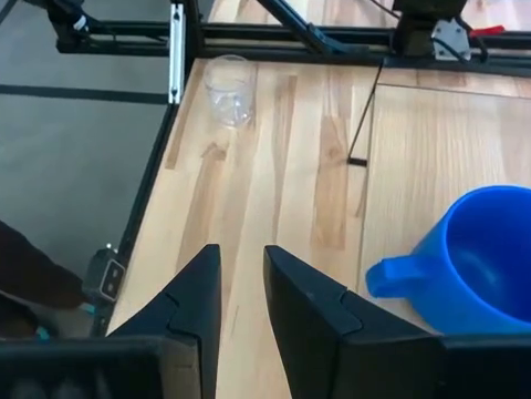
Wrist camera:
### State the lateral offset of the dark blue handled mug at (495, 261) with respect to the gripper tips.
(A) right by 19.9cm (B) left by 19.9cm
A

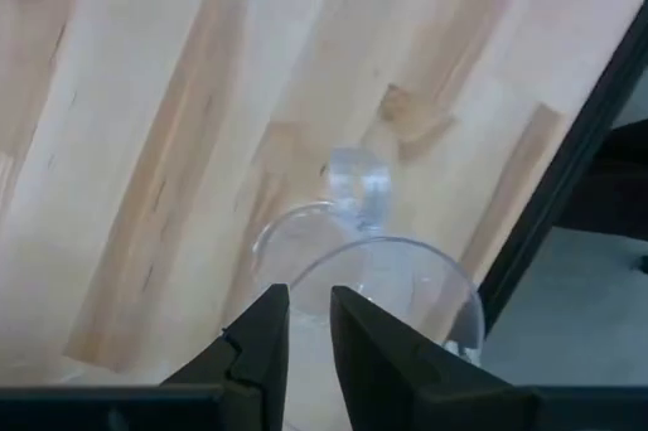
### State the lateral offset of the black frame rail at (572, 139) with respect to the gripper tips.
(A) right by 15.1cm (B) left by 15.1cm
A

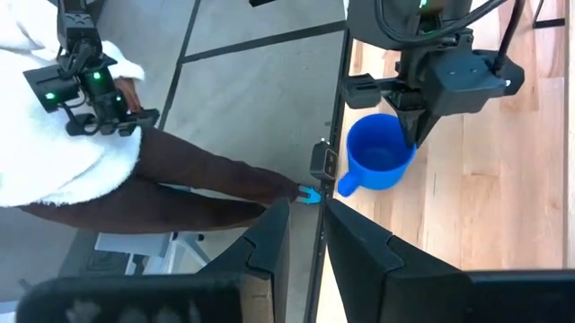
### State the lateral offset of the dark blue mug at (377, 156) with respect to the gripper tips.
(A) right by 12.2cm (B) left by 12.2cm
A

